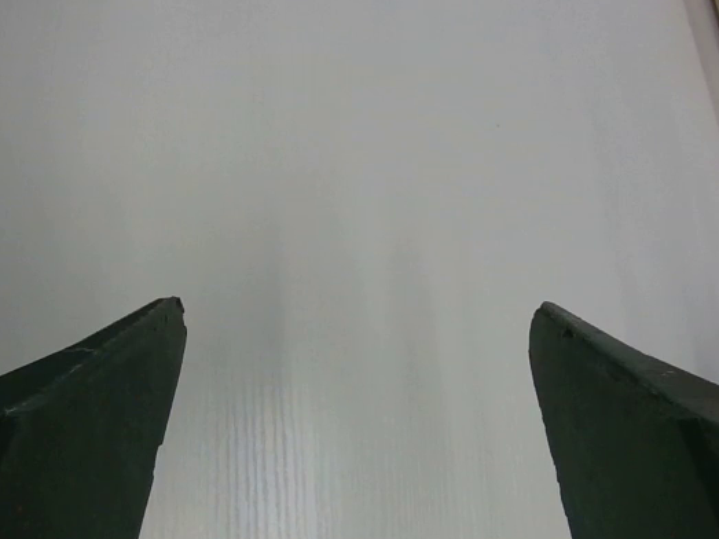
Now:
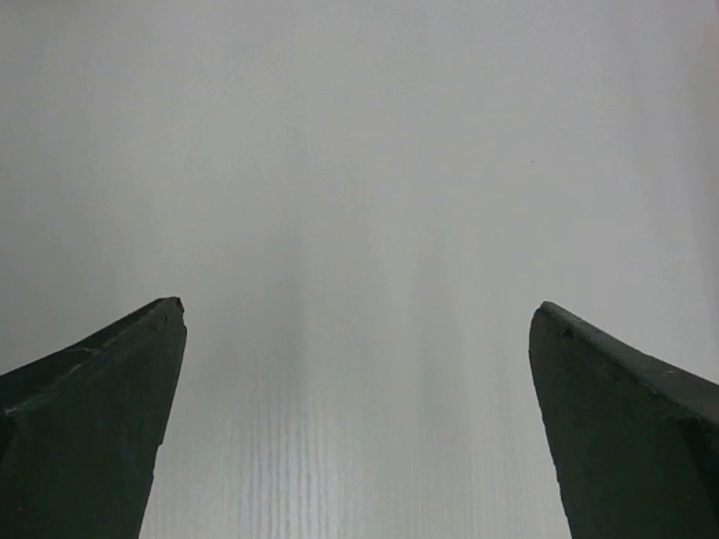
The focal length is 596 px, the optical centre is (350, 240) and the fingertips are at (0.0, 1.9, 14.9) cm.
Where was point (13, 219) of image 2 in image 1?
out of view
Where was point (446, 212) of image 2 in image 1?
[415, 195]
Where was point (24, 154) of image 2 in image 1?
out of view
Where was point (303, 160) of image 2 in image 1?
[271, 144]
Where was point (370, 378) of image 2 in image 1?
[346, 367]
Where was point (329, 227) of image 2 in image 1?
[300, 214]
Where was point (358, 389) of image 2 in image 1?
[334, 379]
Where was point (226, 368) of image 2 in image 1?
[203, 362]
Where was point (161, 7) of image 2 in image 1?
out of view
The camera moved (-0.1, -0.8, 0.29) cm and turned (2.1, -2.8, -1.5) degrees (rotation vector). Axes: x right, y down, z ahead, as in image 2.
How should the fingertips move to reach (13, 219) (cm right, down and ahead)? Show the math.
In image 1: out of view, so can't triangulate
Estimated depth ≈ 24.1 cm
Right of the camera ≈ -13.8 cm
Down from the camera ≈ -0.9 cm
From the fingertips = (right, down, depth) − fingertips = (-13.8, -0.9, 24.1) − (0.0, 1.9, 14.9) = (-13.8, -2.8, 9.2) cm
Between the fingers? no
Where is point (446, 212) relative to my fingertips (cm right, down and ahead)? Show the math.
In image 1: (415, 195)
Lens distortion: small
Corrected for the turn = (415, 195) rotated by (-2.1, 2.8, 1.5) degrees = (445, 219)
Disparity in y = 219 − 212 = 7 px, too small to triangulate
Estimated depth ≈ 35.4 cm
Right of the camera = (x − centre x) × depth / focal length = (446 − 350) × 35.4 / 596 = 5.7 cm
Down from the camera = (y − centre y) × depth / focal length = (212 − 240) × 35.4 / 596 = -1.7 cm
From the fingertips = (right, down, depth) − fingertips = (5.7, -1.7, 35.4) − (0.0, 1.9, 14.9) = (5.7, -3.6, 20.5) cm
Between the fingers? no
